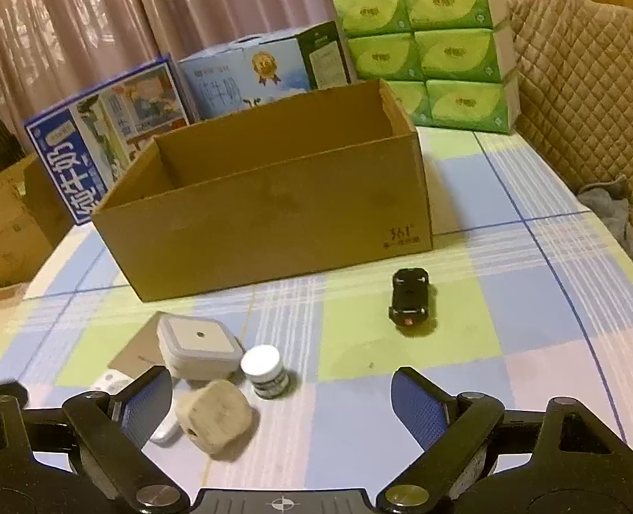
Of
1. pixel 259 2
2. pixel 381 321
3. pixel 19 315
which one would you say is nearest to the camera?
pixel 381 321

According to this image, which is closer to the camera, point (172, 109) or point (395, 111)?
point (395, 111)

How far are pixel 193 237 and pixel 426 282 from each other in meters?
0.227

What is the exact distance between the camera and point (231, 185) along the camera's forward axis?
375 mm

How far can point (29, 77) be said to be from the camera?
1.489 meters

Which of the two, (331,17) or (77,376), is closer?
(77,376)

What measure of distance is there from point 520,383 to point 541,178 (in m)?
0.310

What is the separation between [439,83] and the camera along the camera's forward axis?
600mm

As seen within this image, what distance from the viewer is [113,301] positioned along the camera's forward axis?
19.33 inches

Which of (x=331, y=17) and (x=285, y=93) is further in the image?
(x=331, y=17)

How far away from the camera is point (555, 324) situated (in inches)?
12.03

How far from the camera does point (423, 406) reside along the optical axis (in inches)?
4.21

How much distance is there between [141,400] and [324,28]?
647 mm

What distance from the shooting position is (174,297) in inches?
18.27

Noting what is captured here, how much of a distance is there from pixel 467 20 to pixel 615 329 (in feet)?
1.476

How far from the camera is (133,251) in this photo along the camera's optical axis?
42.2cm

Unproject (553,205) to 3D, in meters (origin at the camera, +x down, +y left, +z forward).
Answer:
(-0.061, -0.273, 0.431)

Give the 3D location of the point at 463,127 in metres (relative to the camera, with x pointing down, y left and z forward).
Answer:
(-0.205, -0.235, 0.626)

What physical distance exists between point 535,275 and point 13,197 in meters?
1.362

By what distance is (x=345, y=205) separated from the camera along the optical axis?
15.33 inches

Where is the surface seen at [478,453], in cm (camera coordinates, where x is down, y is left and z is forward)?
(3.7, -3.2, 7.1)

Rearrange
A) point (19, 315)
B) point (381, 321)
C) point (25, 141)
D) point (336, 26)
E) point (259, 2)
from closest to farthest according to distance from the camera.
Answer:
1. point (381, 321)
2. point (19, 315)
3. point (336, 26)
4. point (259, 2)
5. point (25, 141)

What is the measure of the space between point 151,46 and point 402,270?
1.527 m
